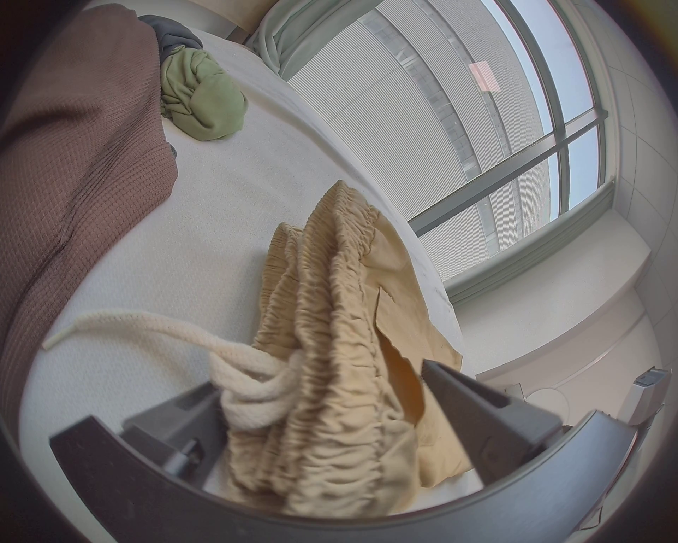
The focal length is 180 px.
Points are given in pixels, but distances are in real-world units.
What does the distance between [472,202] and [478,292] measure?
38.65 inches

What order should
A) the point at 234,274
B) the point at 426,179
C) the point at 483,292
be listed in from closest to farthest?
1. the point at 234,274
2. the point at 426,179
3. the point at 483,292

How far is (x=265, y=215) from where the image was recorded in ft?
0.443

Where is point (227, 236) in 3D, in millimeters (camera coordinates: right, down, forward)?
(-69, -22, 101)

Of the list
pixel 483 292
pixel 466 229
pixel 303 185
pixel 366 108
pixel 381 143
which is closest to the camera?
pixel 303 185

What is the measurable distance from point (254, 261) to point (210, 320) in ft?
0.152

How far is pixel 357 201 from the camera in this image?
0.338 ft

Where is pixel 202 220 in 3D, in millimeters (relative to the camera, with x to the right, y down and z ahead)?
(-81, -31, 91)

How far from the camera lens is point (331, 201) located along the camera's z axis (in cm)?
10.0

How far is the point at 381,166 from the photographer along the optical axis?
41.46 inches

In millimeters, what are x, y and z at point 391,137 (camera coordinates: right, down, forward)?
(307, -798, 915)

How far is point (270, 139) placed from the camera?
0.654 feet

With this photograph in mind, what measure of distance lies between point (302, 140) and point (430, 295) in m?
0.532

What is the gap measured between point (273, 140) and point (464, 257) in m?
1.795

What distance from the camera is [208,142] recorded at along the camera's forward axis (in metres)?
0.115

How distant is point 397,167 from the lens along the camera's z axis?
3.559ft

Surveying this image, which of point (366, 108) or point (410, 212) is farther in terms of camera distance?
point (410, 212)

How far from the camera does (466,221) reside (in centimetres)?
125.7

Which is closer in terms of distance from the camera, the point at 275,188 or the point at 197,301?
the point at 197,301

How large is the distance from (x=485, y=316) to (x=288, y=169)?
2.102 m

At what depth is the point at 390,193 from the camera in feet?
3.983

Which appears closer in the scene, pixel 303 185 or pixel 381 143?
pixel 303 185

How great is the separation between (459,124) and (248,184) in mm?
1121
